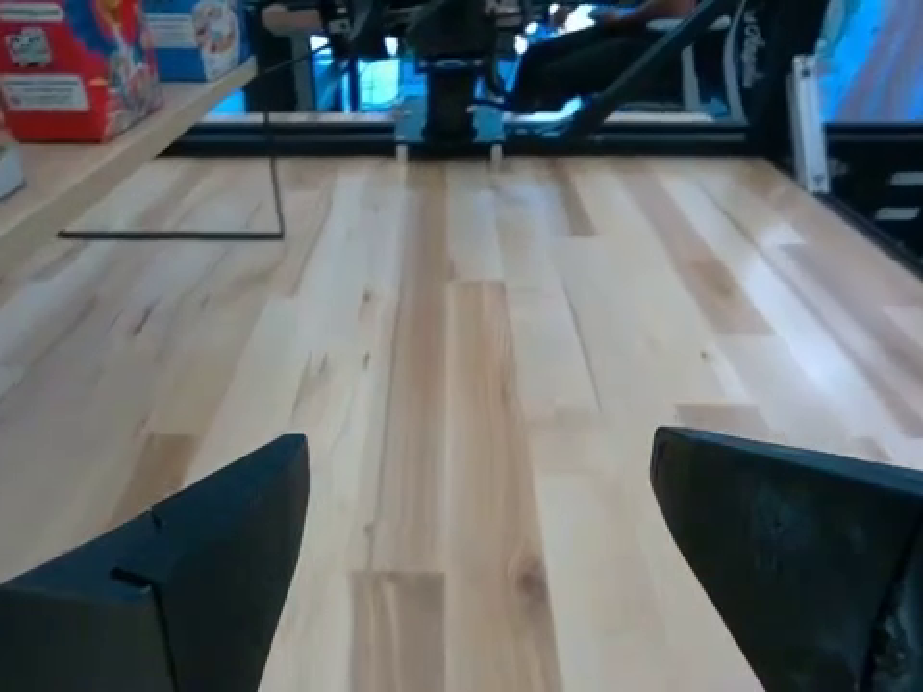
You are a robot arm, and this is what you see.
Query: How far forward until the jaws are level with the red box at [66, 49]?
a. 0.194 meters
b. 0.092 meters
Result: a. 0.194 meters
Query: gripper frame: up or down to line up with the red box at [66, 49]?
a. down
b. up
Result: b. up
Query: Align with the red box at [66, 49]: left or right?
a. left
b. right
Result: a. left
